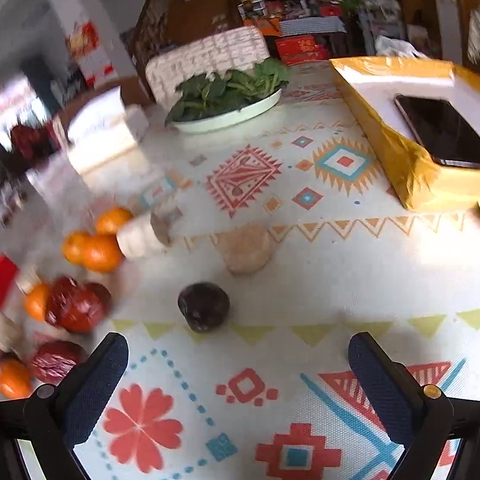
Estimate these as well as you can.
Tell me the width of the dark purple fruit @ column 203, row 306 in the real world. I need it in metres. 0.025 m
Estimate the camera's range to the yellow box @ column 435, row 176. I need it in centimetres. 11.3 cm
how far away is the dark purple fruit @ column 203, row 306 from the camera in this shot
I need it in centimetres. 12.9 cm
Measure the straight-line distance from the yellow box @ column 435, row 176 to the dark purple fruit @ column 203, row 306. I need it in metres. 0.148 m
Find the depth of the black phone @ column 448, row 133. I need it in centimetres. 16.7 cm
